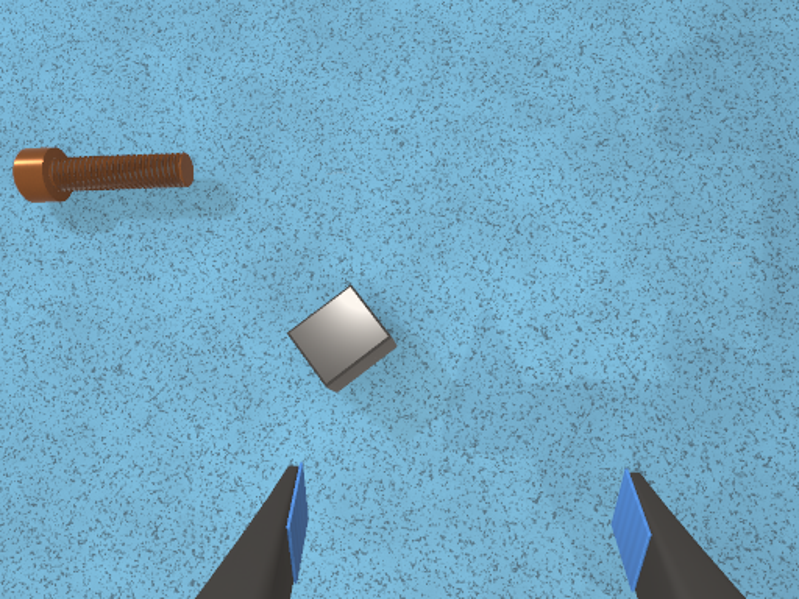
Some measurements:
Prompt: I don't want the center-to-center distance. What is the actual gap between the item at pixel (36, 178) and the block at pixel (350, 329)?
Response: 110 millimeters

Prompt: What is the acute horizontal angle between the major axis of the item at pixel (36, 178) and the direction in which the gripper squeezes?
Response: 1 deg

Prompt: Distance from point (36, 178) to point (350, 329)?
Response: 199 millimeters

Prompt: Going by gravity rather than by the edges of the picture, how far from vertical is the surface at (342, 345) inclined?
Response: 90 deg

